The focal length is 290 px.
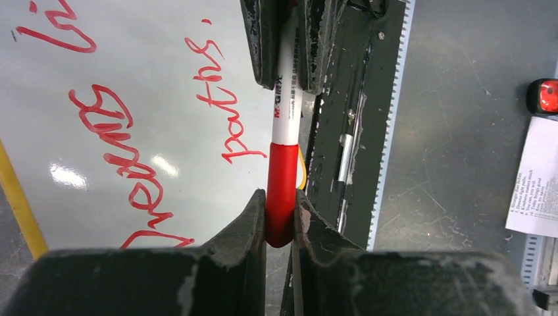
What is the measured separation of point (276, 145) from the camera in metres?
0.105

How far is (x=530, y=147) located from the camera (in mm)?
528

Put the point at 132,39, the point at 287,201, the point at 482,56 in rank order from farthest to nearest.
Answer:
1. the point at 482,56
2. the point at 132,39
3. the point at 287,201

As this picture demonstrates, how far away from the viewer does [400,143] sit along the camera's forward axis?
0.445 m

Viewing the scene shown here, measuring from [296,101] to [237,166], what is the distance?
183 millimetres

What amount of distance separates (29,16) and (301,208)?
18.6cm

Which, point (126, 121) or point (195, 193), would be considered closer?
point (126, 121)

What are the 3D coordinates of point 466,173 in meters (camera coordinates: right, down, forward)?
(0.316, 0.025, 0.488)

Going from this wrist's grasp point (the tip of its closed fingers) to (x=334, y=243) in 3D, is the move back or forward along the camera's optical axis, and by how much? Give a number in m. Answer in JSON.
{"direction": "back", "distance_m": 0.069}

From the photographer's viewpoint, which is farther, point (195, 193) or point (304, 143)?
point (304, 143)

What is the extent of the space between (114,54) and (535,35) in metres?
0.683

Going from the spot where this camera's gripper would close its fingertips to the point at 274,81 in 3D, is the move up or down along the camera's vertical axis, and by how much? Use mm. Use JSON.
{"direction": "up", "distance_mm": 45}

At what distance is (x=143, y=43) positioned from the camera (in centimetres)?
21.4

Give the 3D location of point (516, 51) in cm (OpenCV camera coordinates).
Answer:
(41.9, -19.4, 50.7)

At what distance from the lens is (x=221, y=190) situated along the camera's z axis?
9.96 inches

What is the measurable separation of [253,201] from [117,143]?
0.391 ft

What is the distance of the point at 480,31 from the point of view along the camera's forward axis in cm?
48.2

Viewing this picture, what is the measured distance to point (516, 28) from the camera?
1.656 ft

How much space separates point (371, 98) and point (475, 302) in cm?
42.5

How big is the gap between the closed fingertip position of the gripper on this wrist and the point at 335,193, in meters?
0.281

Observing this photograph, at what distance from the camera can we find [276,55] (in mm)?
92

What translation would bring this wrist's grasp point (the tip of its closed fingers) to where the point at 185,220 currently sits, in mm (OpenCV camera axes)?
(-73, 28, 69)

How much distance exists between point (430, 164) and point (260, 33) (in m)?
0.457

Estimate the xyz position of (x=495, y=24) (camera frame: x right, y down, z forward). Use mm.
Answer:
(369, -233, 490)

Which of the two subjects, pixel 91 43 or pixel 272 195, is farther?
pixel 91 43

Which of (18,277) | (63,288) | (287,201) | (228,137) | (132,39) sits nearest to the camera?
(63,288)

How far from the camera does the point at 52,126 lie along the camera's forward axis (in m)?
0.160
